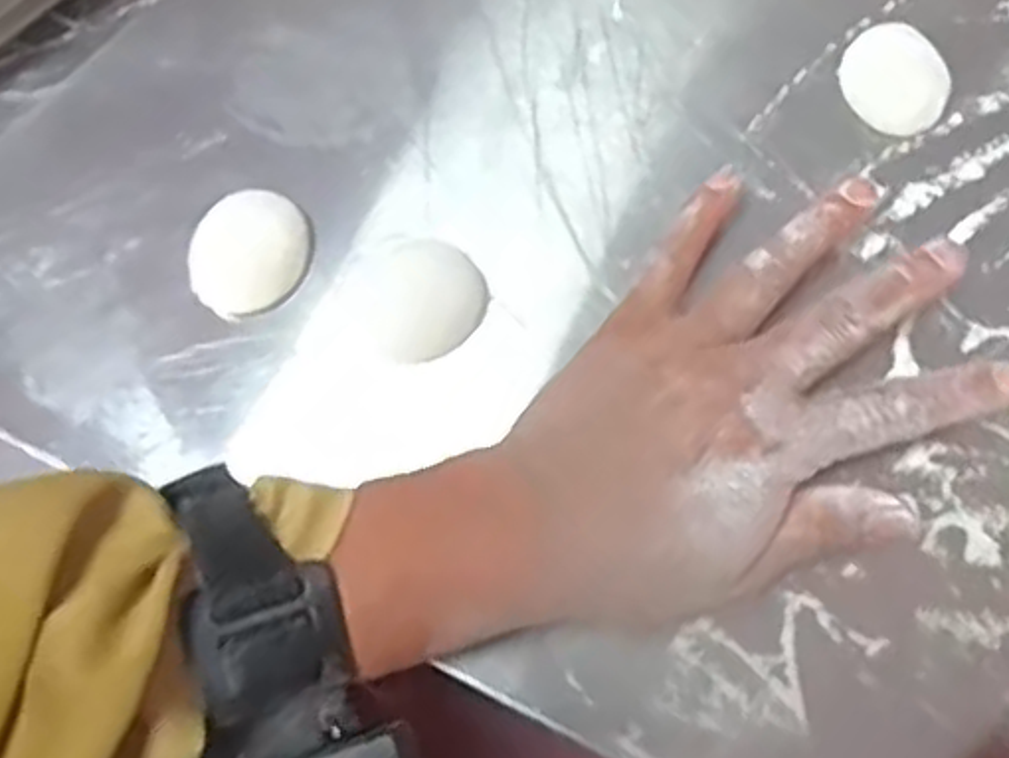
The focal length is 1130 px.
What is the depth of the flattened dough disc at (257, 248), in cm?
38.5
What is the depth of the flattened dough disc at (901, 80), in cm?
41.7
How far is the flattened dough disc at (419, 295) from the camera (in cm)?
38.1
